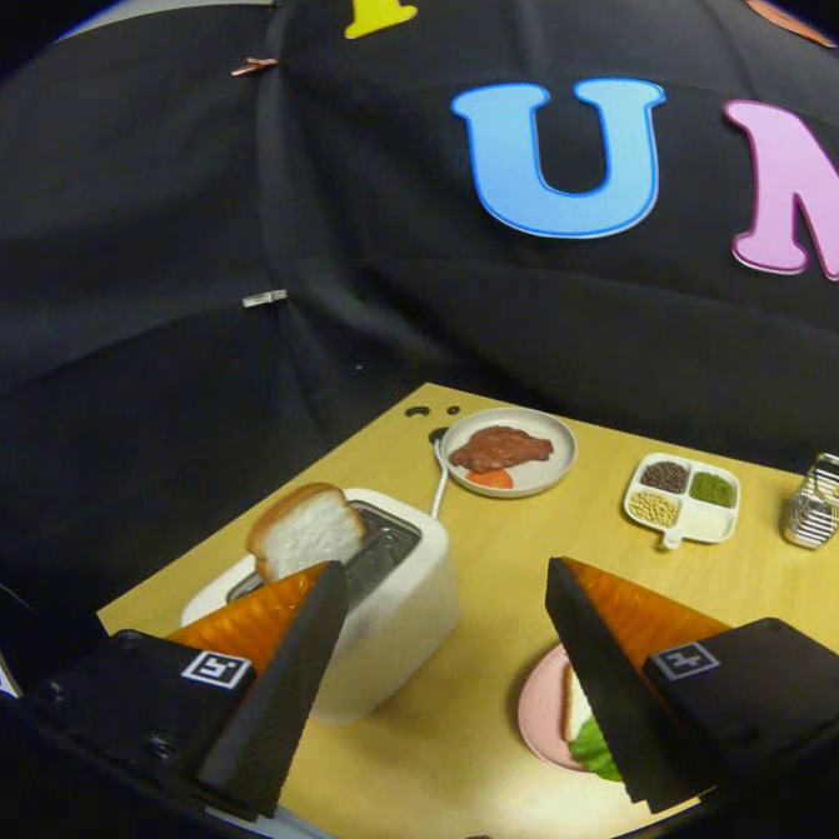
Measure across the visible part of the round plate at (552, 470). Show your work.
Physical span ~ 21.7 cm
Opposite edges: (435, 453), (575, 453)
Apparent span = 575 - 435 = 140 px
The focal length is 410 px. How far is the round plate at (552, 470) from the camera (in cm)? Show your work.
Depth = focal length * physical span / apparent span = 410 * 21.7 / 140 = 63.5 cm
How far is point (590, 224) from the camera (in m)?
0.551
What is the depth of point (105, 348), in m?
0.558
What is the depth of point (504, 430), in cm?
65.3
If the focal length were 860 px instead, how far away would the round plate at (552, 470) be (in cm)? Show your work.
Depth = focal length * physical span / apparent span = 860 * 21.7 / 140 = 133.3 cm
